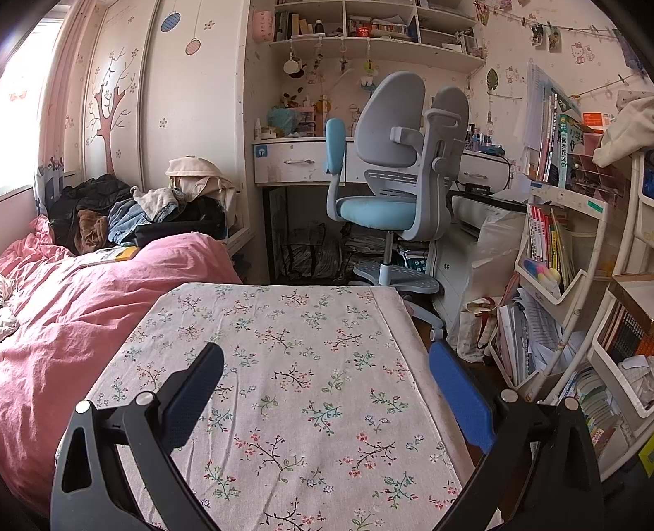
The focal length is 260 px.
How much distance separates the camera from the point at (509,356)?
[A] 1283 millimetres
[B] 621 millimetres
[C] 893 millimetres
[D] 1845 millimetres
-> B
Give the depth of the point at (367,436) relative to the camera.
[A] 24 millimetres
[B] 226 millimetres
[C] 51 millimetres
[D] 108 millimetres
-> B
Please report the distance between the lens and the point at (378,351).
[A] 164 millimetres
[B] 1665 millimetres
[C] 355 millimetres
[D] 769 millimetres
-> C
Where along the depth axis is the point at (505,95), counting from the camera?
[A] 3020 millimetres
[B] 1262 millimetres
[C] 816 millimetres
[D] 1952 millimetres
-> C
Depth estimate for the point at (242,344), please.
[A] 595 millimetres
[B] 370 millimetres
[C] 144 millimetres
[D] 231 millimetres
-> B
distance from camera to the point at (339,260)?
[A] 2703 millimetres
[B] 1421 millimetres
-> B
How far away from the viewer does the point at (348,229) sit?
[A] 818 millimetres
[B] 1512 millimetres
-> B
